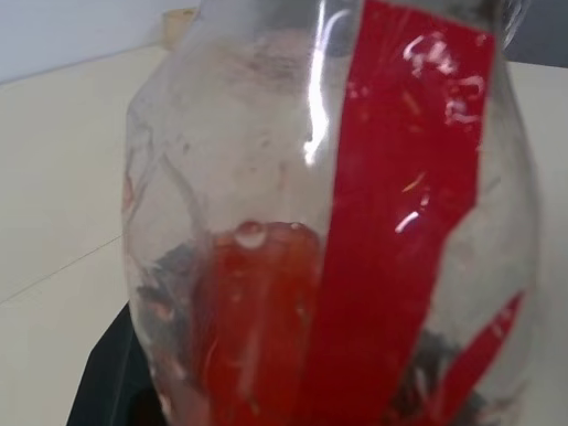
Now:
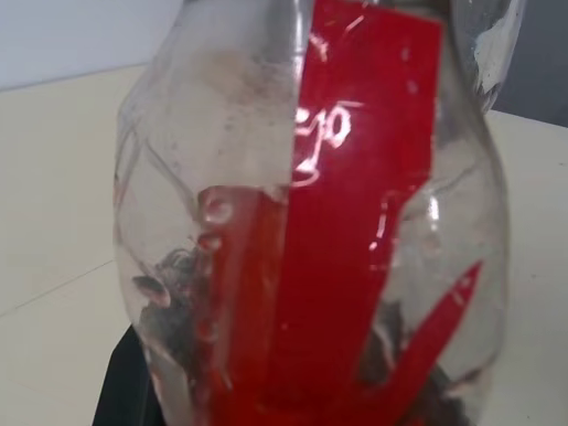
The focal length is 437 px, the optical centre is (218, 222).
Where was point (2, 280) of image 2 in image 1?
out of view
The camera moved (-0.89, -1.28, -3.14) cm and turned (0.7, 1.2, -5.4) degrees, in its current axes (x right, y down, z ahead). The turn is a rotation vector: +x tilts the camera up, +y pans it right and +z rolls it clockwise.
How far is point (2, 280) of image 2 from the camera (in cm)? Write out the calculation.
Same point in image 1: out of view, so can't triangulate
Depth ≈ 27.2 cm
